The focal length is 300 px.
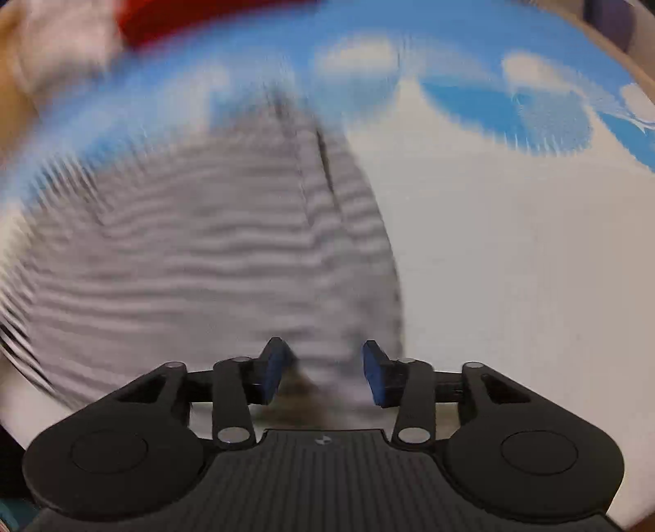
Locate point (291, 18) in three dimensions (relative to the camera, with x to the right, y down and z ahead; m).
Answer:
(-0.081, -0.626, 0.549)

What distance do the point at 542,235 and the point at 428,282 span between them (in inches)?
4.80

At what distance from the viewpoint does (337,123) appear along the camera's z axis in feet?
1.033

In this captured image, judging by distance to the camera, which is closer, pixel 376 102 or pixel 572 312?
pixel 572 312

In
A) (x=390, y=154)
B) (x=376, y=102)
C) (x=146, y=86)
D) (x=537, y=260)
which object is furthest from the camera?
(x=146, y=86)

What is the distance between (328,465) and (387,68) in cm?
47.2

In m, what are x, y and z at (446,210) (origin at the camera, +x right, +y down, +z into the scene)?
(0.103, -0.055, 0.244)

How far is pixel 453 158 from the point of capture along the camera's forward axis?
0.886 ft

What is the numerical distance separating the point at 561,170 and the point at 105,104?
35.40 inches

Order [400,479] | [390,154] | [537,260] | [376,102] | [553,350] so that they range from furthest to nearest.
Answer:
[376,102] → [390,154] → [537,260] → [553,350] → [400,479]

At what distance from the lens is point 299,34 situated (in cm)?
47.9

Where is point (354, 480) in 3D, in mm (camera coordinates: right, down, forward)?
(5, 36, 45)

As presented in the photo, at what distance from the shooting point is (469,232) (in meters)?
0.232

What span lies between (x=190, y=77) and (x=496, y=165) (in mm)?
549

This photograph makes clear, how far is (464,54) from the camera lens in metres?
0.375

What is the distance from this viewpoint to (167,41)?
0.630 m

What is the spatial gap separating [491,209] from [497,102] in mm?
197

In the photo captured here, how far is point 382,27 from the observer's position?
45.2 centimetres

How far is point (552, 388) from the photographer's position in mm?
166

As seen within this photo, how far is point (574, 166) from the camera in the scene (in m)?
0.248

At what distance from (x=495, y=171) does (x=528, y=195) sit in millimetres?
41

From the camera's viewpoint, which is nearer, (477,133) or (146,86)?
(477,133)
